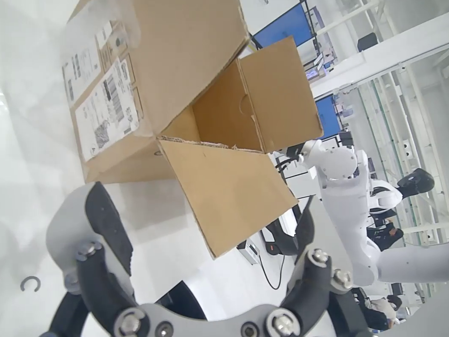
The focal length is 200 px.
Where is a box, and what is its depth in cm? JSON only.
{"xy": [209, 115], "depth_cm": 50.2}
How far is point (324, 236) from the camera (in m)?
0.09
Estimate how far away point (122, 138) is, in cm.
21.8
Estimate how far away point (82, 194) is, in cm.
9.3
